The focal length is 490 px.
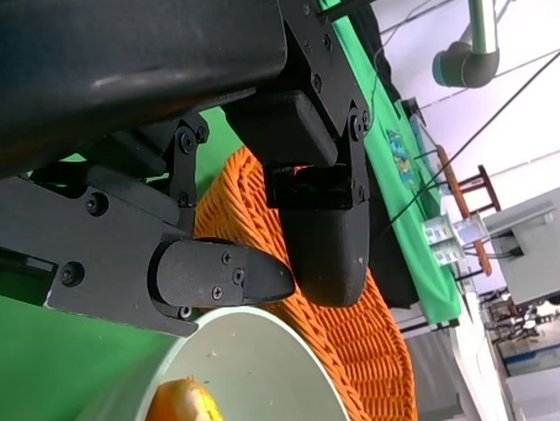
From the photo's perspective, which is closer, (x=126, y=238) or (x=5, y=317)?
(x=126, y=238)

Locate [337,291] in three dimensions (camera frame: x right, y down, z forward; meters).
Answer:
(0.020, 0.028, 0.167)

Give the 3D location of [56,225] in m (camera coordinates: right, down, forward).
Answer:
(-0.043, 0.003, 0.093)

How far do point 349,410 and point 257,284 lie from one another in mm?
208

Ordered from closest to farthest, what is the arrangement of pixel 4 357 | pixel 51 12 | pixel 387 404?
pixel 51 12, pixel 4 357, pixel 387 404

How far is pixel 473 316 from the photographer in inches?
60.30

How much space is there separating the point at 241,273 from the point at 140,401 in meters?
0.051

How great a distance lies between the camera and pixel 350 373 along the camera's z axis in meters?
0.490

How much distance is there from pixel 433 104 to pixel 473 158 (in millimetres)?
266

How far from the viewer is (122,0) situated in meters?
0.067

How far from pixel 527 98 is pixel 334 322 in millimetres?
1630

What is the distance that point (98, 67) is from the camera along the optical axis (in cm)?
6.8

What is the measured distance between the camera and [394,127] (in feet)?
3.589

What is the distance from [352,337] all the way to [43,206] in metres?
0.441

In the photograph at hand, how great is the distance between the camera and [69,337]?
10.11 inches

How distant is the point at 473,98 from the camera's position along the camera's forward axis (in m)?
1.846

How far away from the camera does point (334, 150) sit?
0.459 ft

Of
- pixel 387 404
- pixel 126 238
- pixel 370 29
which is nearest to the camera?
pixel 126 238

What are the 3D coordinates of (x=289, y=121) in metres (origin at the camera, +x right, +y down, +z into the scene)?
(0.002, -0.023, 0.123)

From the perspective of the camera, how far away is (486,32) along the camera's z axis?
1321 mm

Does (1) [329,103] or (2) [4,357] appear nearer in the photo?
(1) [329,103]

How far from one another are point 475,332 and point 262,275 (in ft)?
4.946

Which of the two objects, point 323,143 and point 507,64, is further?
point 507,64
